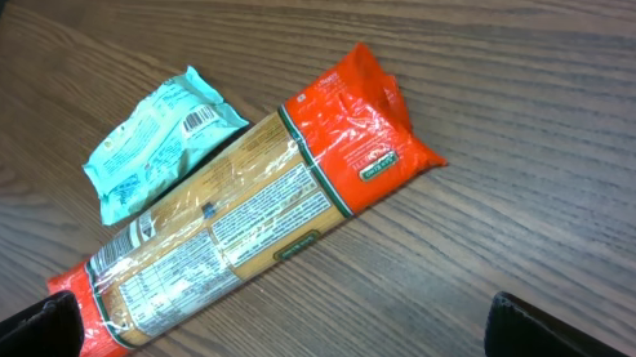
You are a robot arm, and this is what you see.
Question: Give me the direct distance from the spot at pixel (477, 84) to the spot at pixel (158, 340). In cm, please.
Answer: Close to 28.4cm.

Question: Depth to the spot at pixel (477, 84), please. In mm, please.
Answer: It's roughly 265mm from the lens.

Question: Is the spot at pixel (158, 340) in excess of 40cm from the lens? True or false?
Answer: false

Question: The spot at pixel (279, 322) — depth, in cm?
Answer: I'd estimate 27.6cm.

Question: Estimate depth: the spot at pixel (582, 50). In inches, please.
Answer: 9.8in, roughly.

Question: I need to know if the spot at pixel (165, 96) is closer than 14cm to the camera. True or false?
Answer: false

